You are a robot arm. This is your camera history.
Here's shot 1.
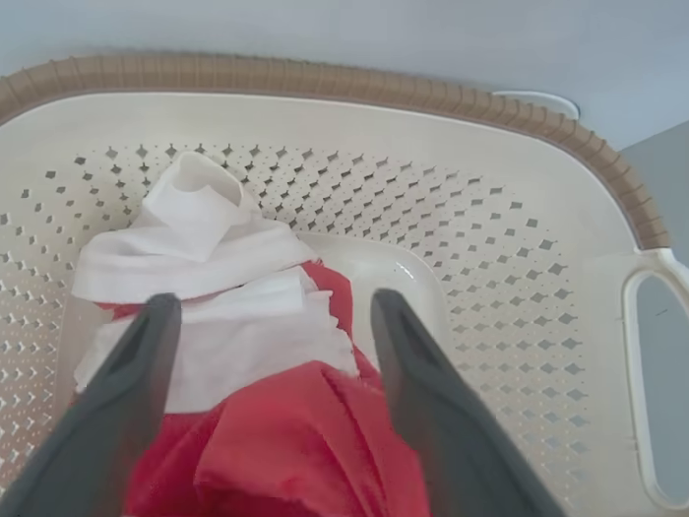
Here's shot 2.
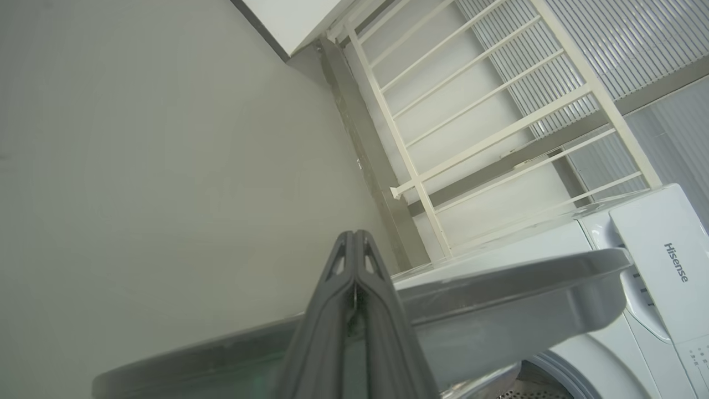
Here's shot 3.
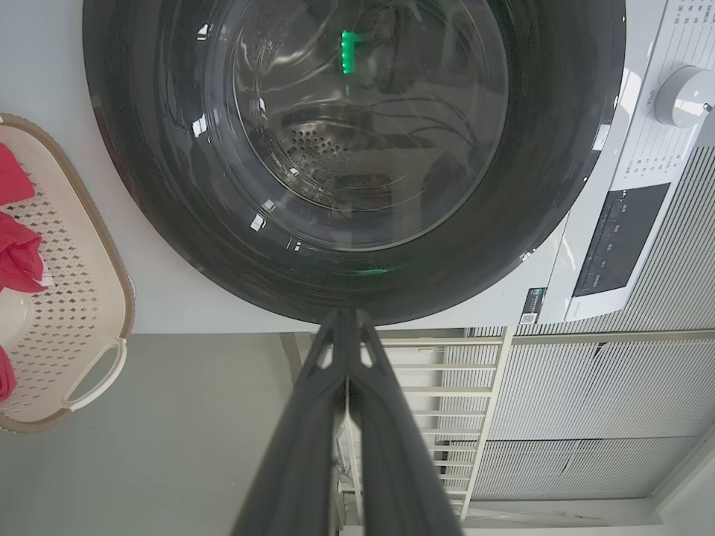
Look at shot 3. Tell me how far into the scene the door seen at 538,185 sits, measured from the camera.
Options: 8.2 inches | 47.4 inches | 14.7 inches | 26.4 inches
14.7 inches
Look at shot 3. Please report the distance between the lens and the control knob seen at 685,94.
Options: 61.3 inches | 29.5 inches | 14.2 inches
14.2 inches
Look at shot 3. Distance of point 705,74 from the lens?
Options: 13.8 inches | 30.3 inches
13.8 inches
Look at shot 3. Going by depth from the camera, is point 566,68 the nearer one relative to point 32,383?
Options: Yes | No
Yes
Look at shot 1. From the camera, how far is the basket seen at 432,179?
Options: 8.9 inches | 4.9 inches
8.9 inches
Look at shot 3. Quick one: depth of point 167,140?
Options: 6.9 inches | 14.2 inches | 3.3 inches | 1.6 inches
14.2 inches
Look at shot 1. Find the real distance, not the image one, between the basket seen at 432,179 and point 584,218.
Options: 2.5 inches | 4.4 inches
2.5 inches
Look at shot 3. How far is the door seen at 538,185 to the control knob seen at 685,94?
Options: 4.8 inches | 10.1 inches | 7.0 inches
7.0 inches
